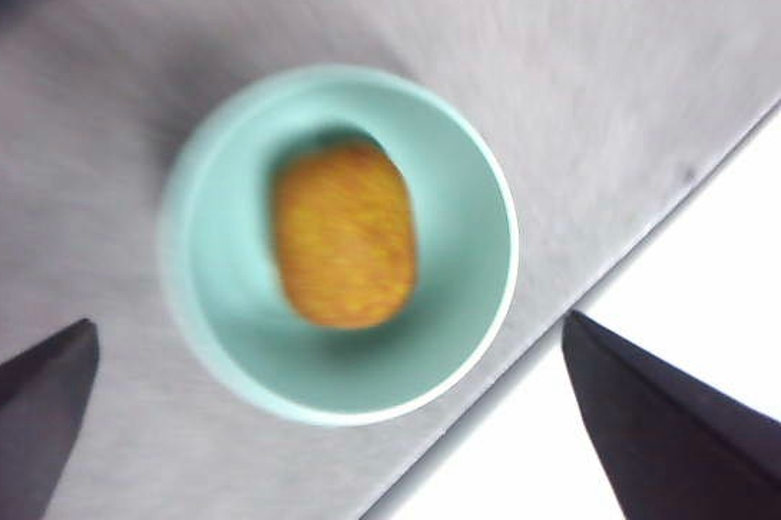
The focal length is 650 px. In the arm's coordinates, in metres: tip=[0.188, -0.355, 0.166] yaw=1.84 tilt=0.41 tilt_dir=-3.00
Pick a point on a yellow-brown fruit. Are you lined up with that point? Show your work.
Yellow-brown fruit: at (344, 234)
Spot straight below the gripper: (320, 275)
Error right in the image ≈ 0.008 m
Error up in the image ≈ 0.014 m
Image right, in the arm's axes = (cos(yaw), sin(yaw)) = (cos(1.84), sin(1.84)) = (-0.266, 0.964)
Image up, in the arm's axes = (-sin(yaw), cos(yaw)) = (-0.964, -0.266)
Move = error right × image right + error up × image up = 0.008 × (-0.266, 0.964) + 0.014 × (-0.964, -0.266) = (-0.016, 0.004) m
New position = tip + move = (0.188, -0.355) + (-0.016, 0.004) = (0.172, -0.351) m
Length of the move = √((-0.016)² + 0.004²) = 0.016 m
Lined up (within 0.02 m)? 0.016 < 0.02, so yes
